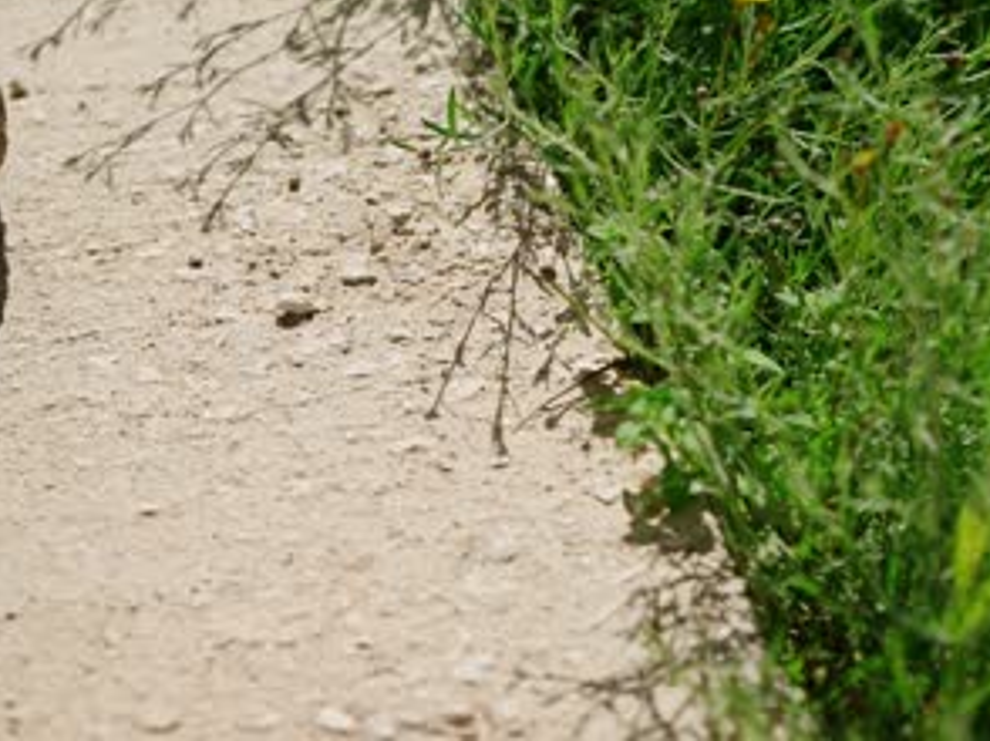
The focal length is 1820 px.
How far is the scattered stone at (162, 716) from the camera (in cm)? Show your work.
Edge pixels: (136, 718), (183, 718)
True size: about 5.8 cm
Apparent size = 183 - 136 = 47 px
Distance from the camera = focal length * true size / apparent size = 1820 * 5.8 / 47 = 224.6 cm
